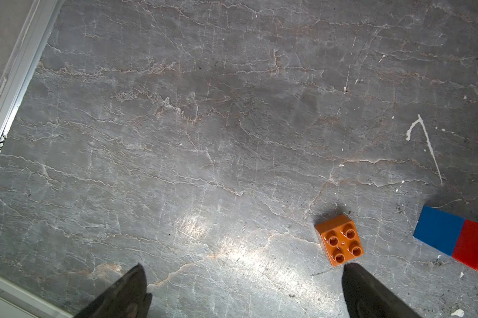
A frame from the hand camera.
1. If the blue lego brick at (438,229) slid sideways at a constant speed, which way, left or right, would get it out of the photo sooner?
right
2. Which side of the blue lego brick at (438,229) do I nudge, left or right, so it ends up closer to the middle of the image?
right
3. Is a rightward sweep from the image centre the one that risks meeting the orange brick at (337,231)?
yes
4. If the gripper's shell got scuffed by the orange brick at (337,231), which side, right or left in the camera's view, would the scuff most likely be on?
right
